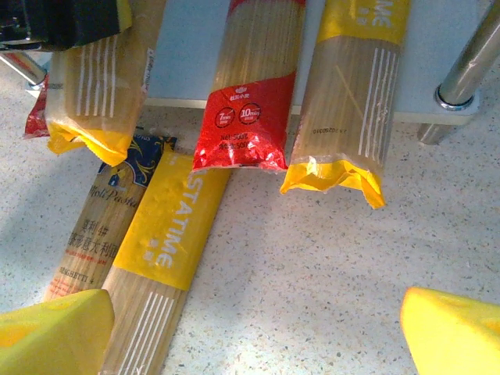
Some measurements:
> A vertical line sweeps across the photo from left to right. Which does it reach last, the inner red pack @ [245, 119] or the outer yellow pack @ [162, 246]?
The inner red pack
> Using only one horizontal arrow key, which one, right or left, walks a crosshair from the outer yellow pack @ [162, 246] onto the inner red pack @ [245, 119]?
Right
